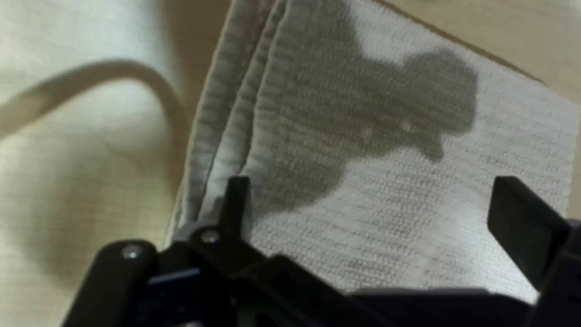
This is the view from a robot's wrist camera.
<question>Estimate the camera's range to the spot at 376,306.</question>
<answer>9.2 centimeters</answer>
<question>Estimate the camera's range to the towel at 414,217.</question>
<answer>19.9 centimeters</answer>
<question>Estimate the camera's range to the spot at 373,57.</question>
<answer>19.8 centimeters</answer>
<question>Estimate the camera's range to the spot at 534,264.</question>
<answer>13.4 centimeters</answer>
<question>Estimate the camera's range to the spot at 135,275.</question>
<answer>10.0 centimeters</answer>
